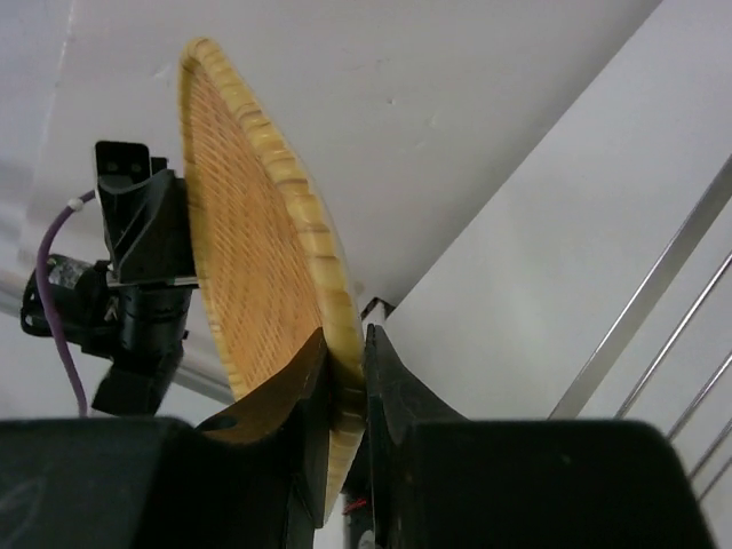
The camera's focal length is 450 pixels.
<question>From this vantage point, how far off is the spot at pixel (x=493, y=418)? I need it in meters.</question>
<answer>Around 0.404 m</answer>
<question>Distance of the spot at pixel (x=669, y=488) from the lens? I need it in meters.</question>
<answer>Around 0.030 m</answer>
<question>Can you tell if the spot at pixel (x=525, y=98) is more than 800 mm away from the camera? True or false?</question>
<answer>False</answer>
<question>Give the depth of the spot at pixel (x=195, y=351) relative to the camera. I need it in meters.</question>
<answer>Around 0.768 m</answer>
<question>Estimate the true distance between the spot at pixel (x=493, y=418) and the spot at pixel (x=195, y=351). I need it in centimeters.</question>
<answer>Around 54.6 cm</answer>
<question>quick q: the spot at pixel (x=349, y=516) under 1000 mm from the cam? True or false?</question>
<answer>True</answer>
